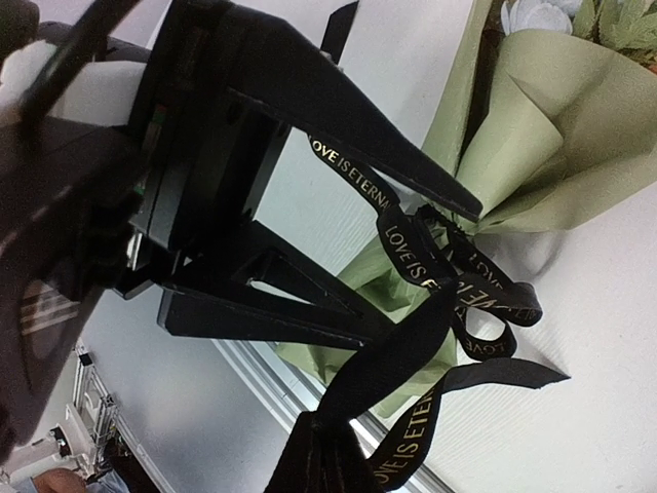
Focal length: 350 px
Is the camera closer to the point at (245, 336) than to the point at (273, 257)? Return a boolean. True
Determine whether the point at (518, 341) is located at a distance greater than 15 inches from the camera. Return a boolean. False
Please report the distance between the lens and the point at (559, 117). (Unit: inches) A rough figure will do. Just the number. 7
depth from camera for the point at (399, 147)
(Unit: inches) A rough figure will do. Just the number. 3
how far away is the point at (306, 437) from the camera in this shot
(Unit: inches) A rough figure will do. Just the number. 3
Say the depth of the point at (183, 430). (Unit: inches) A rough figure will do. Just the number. 19
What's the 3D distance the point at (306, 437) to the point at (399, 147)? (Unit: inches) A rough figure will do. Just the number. 3
